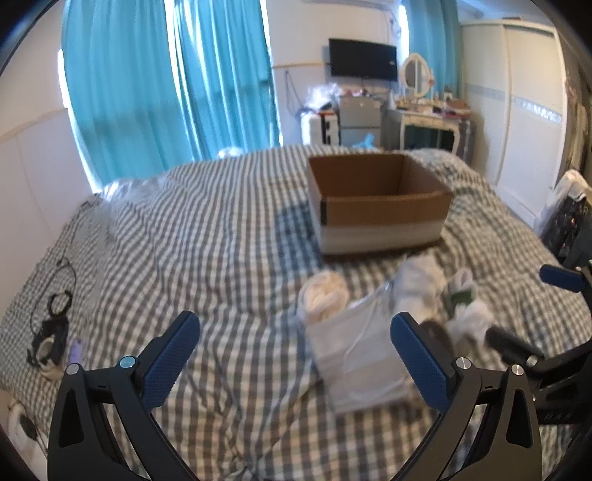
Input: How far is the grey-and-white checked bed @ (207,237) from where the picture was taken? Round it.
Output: 16 in
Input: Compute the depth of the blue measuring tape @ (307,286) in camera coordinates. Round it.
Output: I can't spot any blue measuring tape.
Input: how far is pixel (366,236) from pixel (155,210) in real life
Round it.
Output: 18 in
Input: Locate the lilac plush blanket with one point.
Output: I can't find the lilac plush blanket in this picture.
